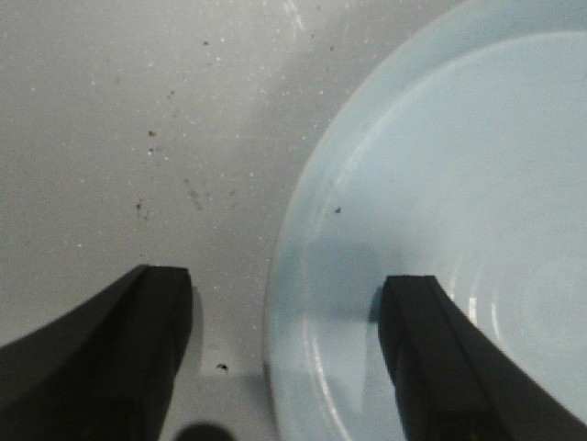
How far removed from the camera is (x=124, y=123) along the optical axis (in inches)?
4.84

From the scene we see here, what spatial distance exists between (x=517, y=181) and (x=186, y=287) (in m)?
0.097

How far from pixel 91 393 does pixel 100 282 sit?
5.7 centimetres

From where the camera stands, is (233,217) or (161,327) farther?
(233,217)

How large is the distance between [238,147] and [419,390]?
0.248 ft

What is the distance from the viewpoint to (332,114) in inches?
4.95

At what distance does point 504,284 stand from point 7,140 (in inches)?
5.65

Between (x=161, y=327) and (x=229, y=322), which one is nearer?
(x=161, y=327)

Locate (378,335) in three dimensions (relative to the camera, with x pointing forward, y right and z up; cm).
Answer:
(11.8, 2.2, -3.5)

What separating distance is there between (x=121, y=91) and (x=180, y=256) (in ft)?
0.156

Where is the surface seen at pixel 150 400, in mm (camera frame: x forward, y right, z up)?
(77, -24, -34)

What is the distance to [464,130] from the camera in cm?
12.6

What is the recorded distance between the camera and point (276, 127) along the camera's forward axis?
0.125m

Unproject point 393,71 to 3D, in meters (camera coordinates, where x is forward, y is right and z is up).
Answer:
(0.123, 0.027, 0.035)

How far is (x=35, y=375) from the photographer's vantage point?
0.221 feet

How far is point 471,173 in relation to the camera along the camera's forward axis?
129 mm

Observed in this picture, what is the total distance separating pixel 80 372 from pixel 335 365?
0.249 feet

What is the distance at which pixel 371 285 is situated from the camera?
5.02 inches

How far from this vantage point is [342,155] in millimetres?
125

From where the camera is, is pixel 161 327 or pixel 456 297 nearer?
pixel 161 327

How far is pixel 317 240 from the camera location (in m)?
0.126
